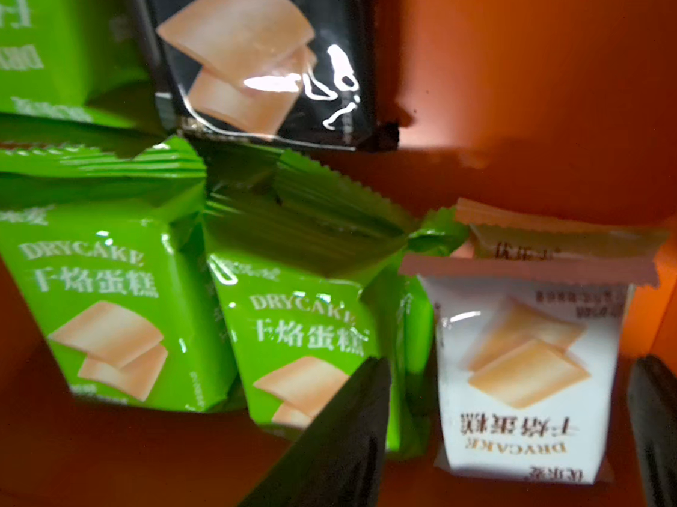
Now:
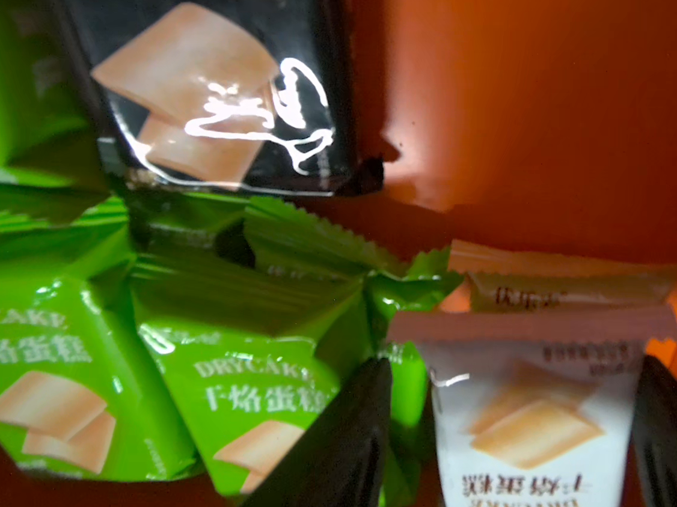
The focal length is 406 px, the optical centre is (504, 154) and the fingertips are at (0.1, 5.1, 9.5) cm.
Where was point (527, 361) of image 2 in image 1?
[521, 301]
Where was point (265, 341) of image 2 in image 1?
[318, 281]
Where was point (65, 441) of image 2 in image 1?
[118, 368]
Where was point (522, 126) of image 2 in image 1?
[523, 96]
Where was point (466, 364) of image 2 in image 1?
[466, 300]
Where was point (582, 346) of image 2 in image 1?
[570, 289]
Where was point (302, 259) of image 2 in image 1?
[329, 213]
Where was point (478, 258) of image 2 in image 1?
[480, 213]
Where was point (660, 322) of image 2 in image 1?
[641, 271]
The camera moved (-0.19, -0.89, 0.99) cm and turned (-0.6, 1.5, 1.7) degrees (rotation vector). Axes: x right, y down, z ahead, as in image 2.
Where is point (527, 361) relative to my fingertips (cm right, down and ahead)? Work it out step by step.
In image 1: (521, 301)
Lens distortion: small
With the camera's turn undone = (521, 301) rotated by (0.6, -1.5, -1.7) degrees = (515, 296)
Parallax in y = 296 - 361 = -65 px
Pixels from centre = 296 - 154 = 142 px
Depth = (focal length × move down - pixels from centre × move ahead) / parallax = (406 × (-0.89) - 142 × 0.99) / (-65) = (-361.34 - 140.58) / (-65) = -501.92 / (-65) = 7.7 cm
Right of the camera ≈ 0.4 cm
Down from the camera ≈ 3.7 cm
From the fingertips = (right, down, depth) - fingertips = (0.4, 3.7, 7.7) - (0.1, 5.1, 9.5) = (0.3, -1.4, -1.8) cm
Between the fingers? no
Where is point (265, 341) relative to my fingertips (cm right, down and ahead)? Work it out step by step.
In image 1: (318, 281)
Lens distortion: small
With the camera's turn undone = (318, 281) rotated by (0.6, -1.5, -1.7) degrees = (309, 284)
Parallax in y = 284 - 341 = -57 px
Pixels from centre = 284 - 154 = 130 px
Depth = (focal length × move down - pixels from centre × move ahead) / parallax = (406 × (-0.89) - 130 × 0.99) / (-57) = (-361.34 - 128.7) / (-57) = -490.04 / (-57) = 8.6 cm
Right of the camera ≈ -5.1 cm
Down from the camera ≈ 3.7 cm
From the fingertips = (right, down, depth) - fingertips = (-5.1, 3.7, 8.6) - (0.1, 5.1, 9.5) = (-5.2, -1.4, -0.9) cm
Between the fingers? no
